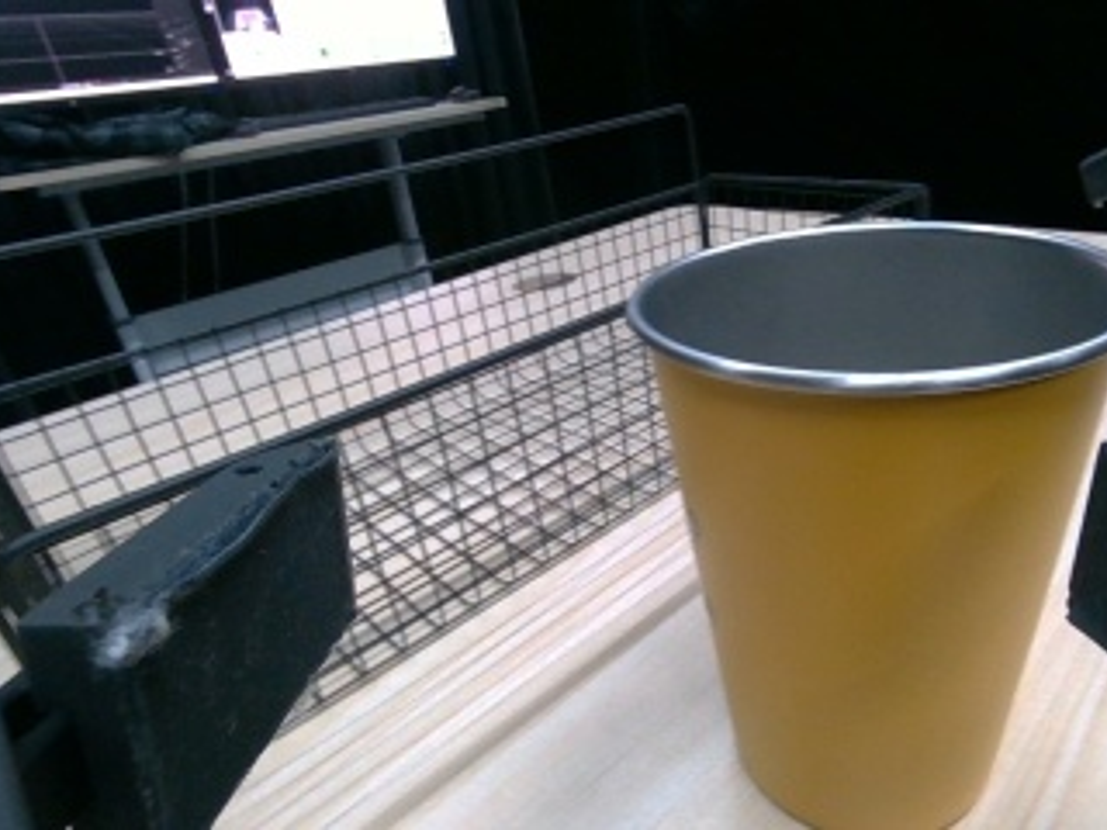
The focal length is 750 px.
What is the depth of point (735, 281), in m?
0.162
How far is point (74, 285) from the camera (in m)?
1.665
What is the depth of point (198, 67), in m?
1.675
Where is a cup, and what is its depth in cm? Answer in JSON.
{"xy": [876, 520], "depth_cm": 10.7}
